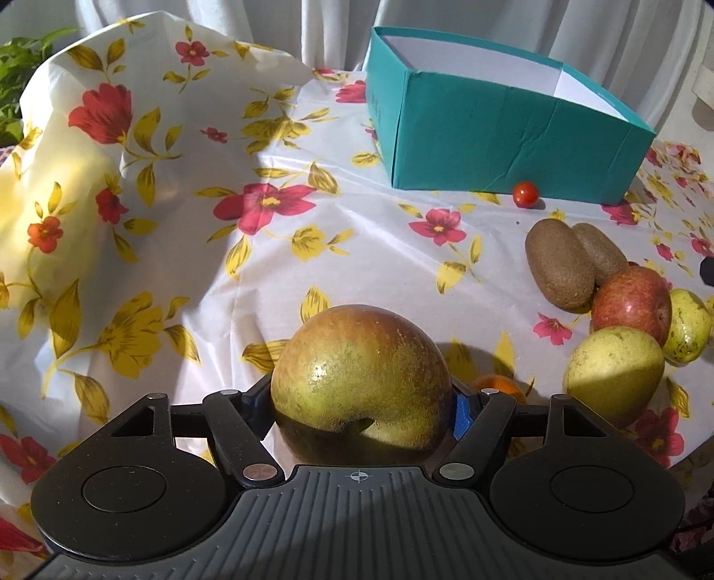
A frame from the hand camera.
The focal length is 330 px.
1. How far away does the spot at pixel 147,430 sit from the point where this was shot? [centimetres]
7.8 centimetres
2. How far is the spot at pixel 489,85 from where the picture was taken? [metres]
0.197 metres
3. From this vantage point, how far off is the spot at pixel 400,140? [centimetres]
23.9 centimetres
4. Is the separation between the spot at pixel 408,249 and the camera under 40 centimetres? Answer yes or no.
yes
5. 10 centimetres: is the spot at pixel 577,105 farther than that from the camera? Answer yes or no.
yes
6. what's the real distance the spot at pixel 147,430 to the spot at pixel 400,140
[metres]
0.246 metres
